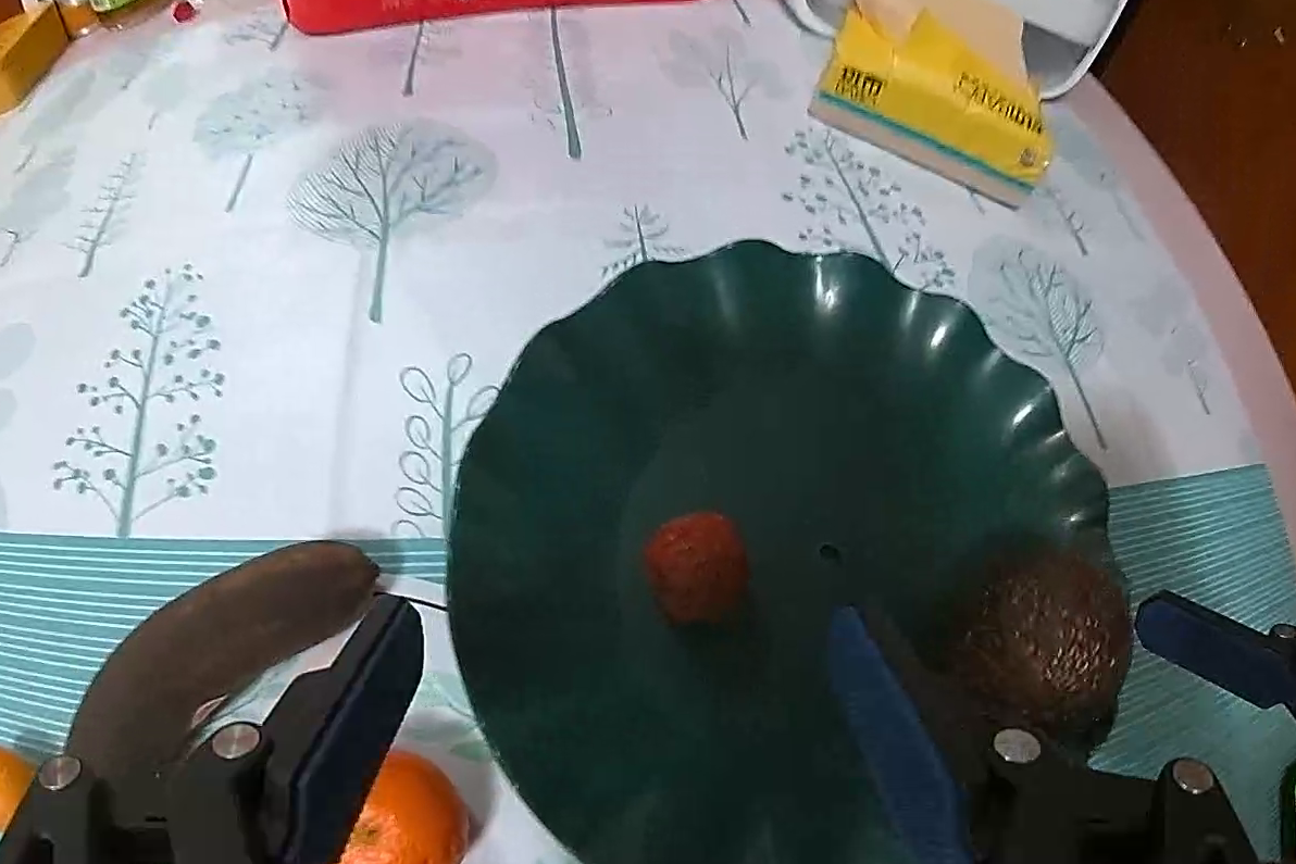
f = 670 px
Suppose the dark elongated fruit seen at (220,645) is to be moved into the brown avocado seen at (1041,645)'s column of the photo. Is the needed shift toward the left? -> No
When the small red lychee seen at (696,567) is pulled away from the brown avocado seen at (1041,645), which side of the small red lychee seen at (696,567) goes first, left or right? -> Left
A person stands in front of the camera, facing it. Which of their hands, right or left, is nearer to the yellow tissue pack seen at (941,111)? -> Left
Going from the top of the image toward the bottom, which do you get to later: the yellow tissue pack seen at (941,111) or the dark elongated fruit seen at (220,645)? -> The dark elongated fruit
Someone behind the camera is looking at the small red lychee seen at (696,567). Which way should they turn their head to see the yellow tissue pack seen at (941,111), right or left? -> Right
